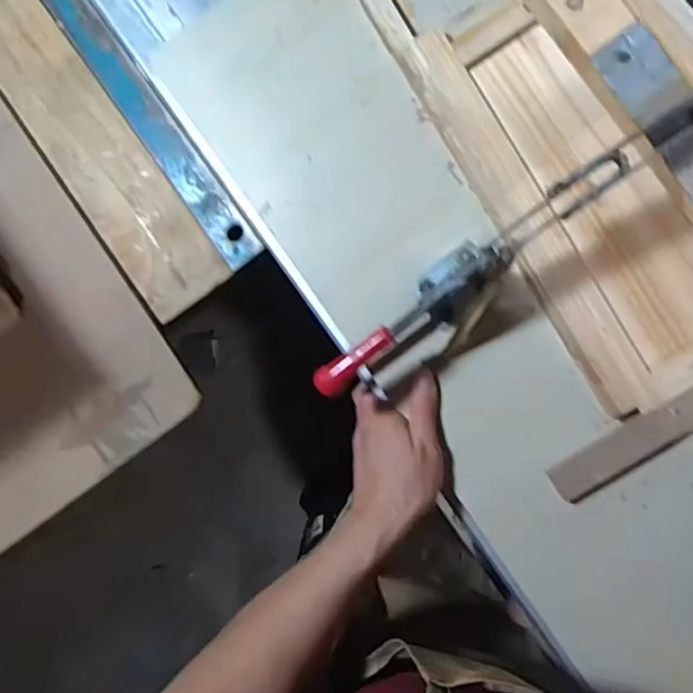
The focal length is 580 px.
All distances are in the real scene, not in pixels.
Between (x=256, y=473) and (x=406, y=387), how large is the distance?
1024 mm

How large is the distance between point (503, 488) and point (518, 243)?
1.582ft

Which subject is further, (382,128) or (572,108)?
(382,128)

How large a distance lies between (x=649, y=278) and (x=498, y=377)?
1.100 ft

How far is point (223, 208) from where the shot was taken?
0.56 meters

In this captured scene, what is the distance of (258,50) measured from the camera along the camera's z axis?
538 mm

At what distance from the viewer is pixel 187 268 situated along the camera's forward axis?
563 mm

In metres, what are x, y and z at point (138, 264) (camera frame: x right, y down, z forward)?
(-0.206, -0.083, 0.574)

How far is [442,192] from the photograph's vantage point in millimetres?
544

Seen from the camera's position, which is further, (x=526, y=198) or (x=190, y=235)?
(x=190, y=235)

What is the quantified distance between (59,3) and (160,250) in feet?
0.95

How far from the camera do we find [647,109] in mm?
397

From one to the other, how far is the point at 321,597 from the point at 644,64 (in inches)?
18.47

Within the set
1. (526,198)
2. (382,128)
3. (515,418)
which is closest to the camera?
(526,198)

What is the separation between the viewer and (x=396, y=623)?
71.4 cm

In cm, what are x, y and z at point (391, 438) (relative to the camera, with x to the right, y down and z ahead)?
(4.0, 7.9, 51.1)

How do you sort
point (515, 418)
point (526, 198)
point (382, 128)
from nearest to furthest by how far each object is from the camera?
point (526, 198) < point (382, 128) < point (515, 418)

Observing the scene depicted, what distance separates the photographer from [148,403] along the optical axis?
570 mm

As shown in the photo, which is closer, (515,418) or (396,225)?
(396,225)

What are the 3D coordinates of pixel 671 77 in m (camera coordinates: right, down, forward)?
(0.230, -0.191, 0.391)

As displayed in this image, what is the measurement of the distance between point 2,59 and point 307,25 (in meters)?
0.33

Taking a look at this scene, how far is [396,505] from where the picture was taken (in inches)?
19.29

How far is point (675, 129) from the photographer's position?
394mm
